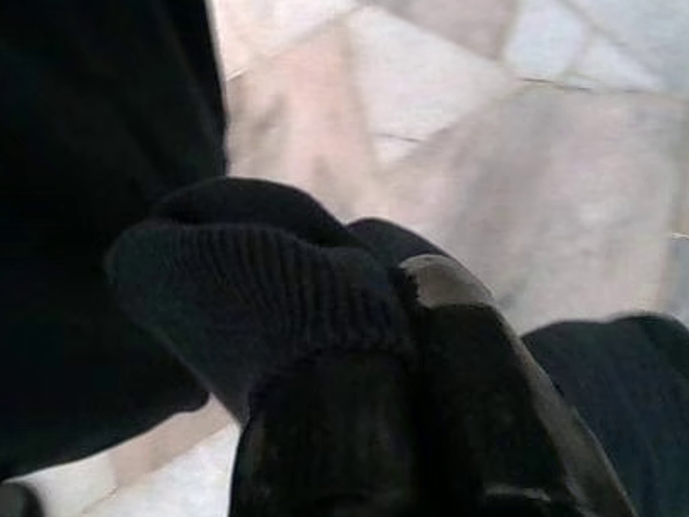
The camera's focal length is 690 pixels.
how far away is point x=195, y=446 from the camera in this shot Around 64.8 centimeters
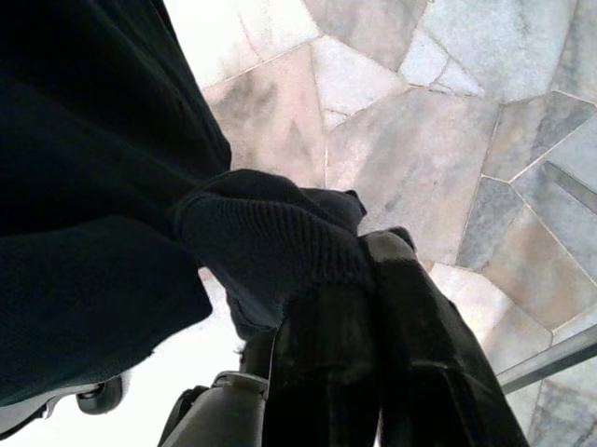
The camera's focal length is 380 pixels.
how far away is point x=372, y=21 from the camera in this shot Around 74.1 centimeters
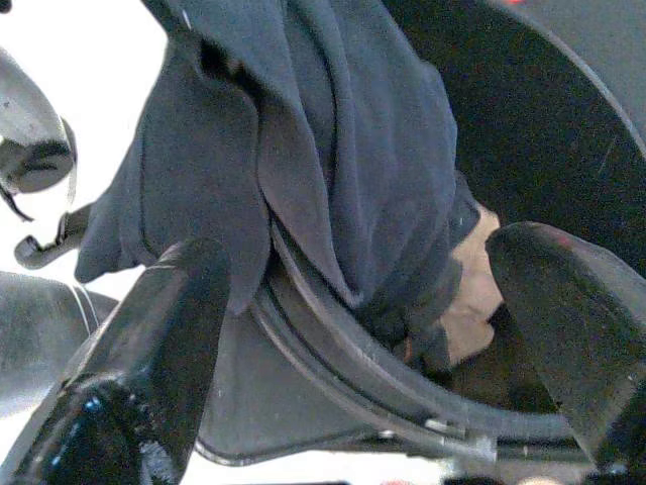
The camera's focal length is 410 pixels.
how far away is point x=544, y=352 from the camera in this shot Around 8.1 centimeters
